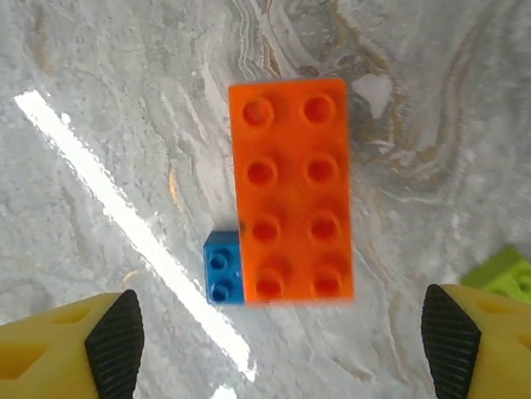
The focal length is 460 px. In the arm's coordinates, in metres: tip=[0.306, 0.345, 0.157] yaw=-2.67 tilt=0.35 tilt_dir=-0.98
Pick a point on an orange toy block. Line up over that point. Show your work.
Orange toy block: at (289, 192)
Spot straight below the gripper: (285, 252)
Error right in the image ≈ 0.002 m
Error up in the image ≈ 0.017 m
Image right, in the arm's axes = (cos(yaw), sin(yaw)) = (cos(-2.67), sin(-2.67)) = (-0.891, -0.454)
Image up, in the arm's axes = (-sin(yaw), cos(yaw)) = (0.454, -0.891)
Move = error right * image right + error up * image up = 0.002 * (-0.891, -0.454) + 0.017 * (0.454, -0.891) = (0.006, -0.016) m
New position = tip + move = (0.306, 0.345) + (0.006, -0.016) = (0.312, 0.329) m
Distance to move = sqrt(0.006^2 + (-0.016)^2) = 0.017 m
Lined up to begin with (within 0.02 m)? 0.017 < 0.02, so yes
